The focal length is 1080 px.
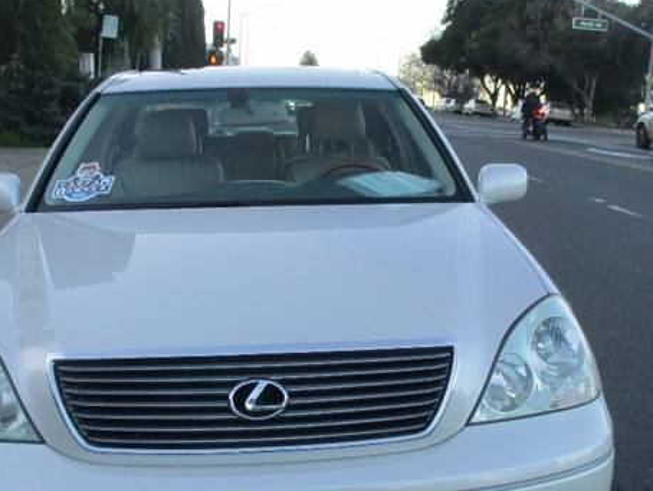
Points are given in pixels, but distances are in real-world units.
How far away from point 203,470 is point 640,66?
63.6 m

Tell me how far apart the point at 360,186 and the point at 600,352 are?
98.0 inches

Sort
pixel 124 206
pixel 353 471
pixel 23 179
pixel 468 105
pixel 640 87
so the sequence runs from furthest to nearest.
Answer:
pixel 468 105 → pixel 640 87 → pixel 23 179 → pixel 124 206 → pixel 353 471

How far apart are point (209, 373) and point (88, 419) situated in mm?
309

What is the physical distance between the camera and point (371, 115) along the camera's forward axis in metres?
4.65

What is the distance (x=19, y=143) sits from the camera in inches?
770

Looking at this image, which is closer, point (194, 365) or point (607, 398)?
point (194, 365)

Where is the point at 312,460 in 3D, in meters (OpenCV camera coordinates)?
(-0.03, 0.51, 2.53)

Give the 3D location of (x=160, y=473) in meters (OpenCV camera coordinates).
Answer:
(-0.39, 0.53, 2.51)

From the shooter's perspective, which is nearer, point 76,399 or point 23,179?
point 76,399

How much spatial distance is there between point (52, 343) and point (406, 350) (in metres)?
0.88

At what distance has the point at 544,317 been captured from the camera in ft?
9.60

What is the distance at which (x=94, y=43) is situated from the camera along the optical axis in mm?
27049

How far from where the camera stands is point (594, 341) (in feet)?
20.5

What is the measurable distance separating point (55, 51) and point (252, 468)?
1914cm

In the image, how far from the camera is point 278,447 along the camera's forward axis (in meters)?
2.55

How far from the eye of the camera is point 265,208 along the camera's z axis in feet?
12.5

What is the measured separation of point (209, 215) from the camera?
3715 millimetres

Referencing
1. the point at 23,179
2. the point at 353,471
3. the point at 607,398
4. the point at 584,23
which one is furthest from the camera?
the point at 584,23

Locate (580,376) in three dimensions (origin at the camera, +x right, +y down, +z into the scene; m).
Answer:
(0.68, 0.35, 2.86)

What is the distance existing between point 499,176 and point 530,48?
218 ft

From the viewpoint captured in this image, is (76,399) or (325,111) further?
(325,111)

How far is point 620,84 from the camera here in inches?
2564
